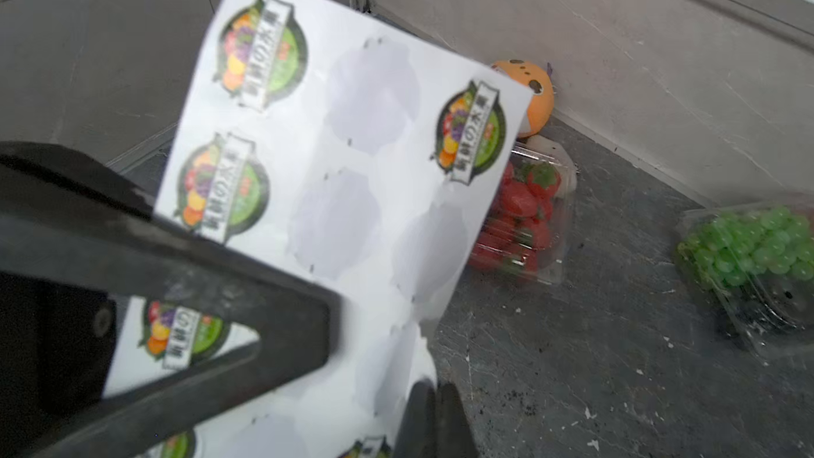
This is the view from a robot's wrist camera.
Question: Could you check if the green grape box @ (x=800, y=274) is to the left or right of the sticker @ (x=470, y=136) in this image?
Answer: Right.

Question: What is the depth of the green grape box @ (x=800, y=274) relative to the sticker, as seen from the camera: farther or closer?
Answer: Farther.

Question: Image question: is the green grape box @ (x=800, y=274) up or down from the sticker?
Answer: Down.

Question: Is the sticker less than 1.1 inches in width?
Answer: Yes.

